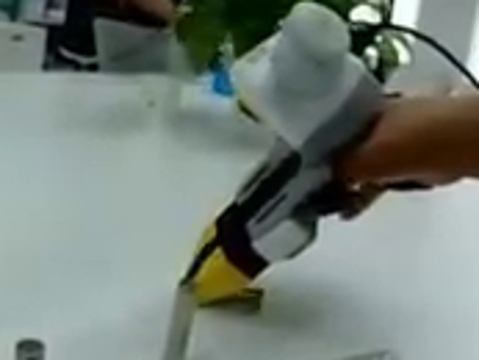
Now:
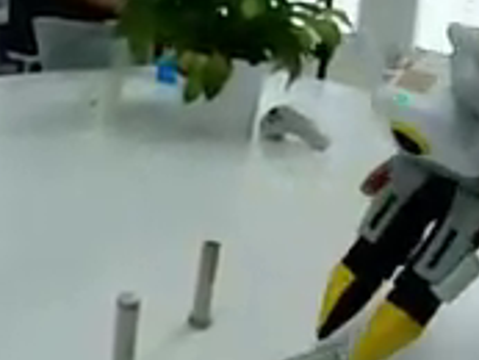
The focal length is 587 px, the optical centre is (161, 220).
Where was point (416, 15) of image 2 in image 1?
[471, 48]
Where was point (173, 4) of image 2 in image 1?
[235, 12]
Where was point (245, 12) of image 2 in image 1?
hidden
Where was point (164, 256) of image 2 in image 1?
hidden
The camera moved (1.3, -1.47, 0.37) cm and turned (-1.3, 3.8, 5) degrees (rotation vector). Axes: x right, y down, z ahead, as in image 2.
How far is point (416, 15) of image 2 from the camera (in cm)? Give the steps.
Same point in image 1: (471, 48)
Lens distortion: too large to triangulate
Estimated depth ≈ 447.5 cm
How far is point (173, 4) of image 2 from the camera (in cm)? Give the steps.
Same point in image 1: (235, 12)
Lens distortion: too large to triangulate
Estimated depth ≈ 83.1 cm
